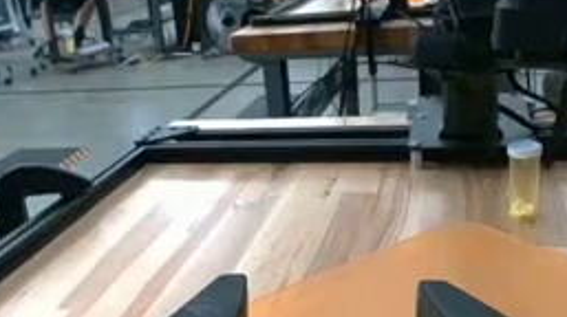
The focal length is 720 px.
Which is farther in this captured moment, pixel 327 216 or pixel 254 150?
pixel 254 150

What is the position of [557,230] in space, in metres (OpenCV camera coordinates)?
(0.225, 0.060, 0.586)

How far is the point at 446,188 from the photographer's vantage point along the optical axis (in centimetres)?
69.9

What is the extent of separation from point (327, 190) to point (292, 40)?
1004mm

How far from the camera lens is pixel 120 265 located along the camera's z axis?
1.971ft

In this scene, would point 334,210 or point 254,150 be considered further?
point 254,150

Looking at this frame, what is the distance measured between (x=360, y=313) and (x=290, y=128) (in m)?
0.497

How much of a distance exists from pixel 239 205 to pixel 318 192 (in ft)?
0.272

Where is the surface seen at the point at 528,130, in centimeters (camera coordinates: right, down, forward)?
(26.0, -2.8, 76.1)

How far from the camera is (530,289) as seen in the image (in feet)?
1.349

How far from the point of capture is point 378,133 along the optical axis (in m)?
0.844

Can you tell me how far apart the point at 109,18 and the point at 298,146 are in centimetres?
493.2

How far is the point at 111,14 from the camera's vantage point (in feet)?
18.472

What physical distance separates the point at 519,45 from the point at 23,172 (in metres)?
0.484

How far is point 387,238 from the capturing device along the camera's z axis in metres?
0.603

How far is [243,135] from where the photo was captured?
0.888 metres

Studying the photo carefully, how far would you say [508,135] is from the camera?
0.754 meters

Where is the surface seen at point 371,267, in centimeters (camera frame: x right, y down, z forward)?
(5.2, 6.5, 41.9)

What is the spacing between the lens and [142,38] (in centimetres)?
576.5

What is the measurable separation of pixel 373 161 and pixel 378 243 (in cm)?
22.1
